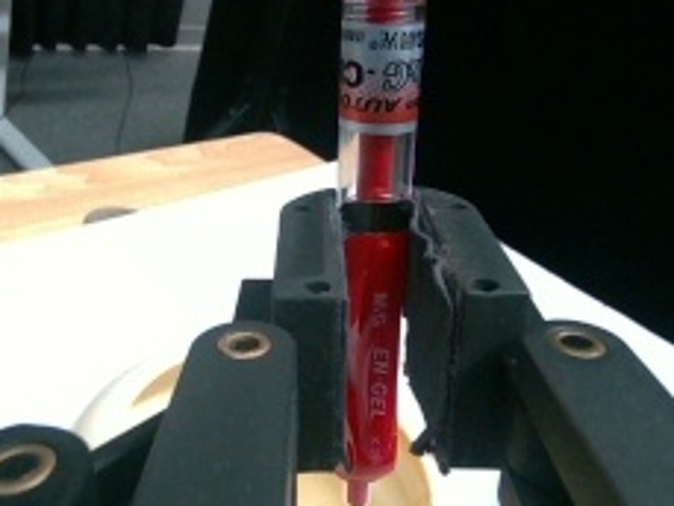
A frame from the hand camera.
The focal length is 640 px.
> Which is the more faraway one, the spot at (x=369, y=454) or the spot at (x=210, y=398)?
The spot at (x=369, y=454) is further.
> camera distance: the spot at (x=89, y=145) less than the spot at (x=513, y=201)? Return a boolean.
False
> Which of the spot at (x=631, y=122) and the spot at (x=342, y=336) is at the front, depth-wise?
The spot at (x=342, y=336) is the nearer one.
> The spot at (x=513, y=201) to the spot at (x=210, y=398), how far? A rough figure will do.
Estimated: 46 inches.
